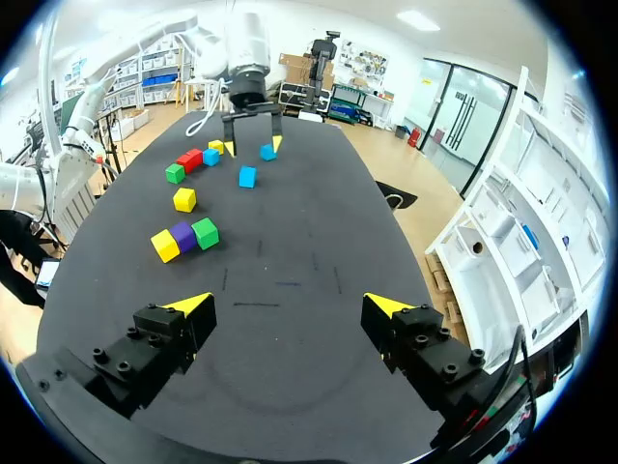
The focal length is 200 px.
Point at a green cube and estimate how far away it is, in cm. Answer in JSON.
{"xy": [207, 234], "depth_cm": 26.9}
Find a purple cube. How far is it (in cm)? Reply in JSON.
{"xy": [183, 234], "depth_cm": 25.8}
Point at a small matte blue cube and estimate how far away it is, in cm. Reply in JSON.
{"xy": [247, 176], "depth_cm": 39.1}
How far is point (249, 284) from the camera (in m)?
0.261
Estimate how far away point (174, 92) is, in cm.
314.7
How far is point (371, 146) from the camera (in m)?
2.987
